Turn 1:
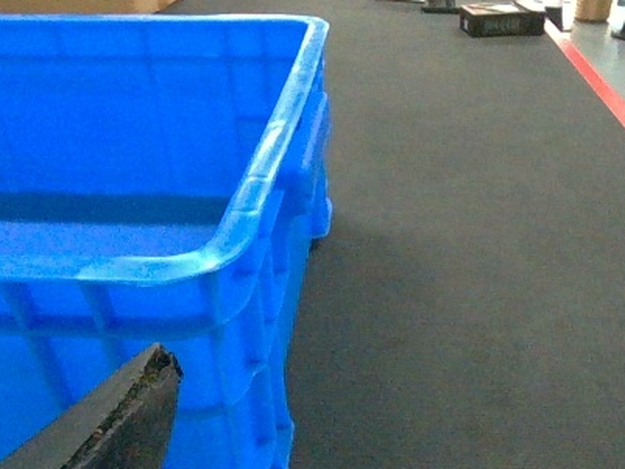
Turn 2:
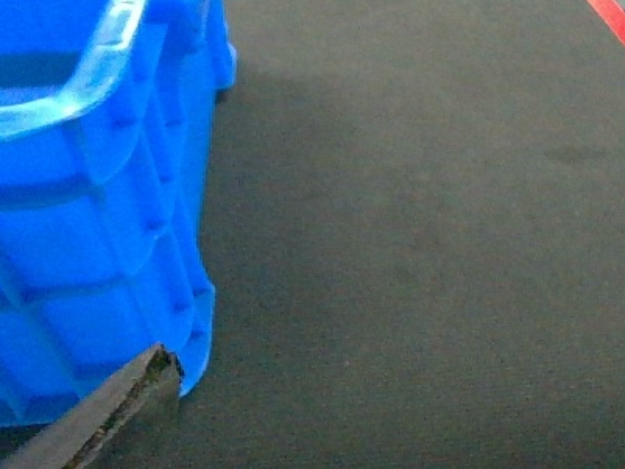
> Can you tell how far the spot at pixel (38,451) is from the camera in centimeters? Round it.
8
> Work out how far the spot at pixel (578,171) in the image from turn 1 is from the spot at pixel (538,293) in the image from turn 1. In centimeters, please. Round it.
23
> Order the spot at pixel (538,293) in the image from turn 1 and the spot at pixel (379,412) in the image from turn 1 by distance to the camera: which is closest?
spot at pixel (379,412) in the image from turn 1
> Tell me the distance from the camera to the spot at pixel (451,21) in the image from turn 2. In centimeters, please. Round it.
56
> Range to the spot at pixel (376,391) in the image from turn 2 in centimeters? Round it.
30
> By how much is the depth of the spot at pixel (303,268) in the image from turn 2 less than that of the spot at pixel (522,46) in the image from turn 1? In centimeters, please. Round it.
68
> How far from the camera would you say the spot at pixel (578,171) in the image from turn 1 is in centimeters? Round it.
63
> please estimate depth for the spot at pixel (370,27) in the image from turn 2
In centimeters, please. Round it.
56
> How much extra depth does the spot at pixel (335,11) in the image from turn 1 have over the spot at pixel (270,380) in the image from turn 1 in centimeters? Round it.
95
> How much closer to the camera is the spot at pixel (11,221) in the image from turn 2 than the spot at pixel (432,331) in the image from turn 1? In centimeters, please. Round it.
22
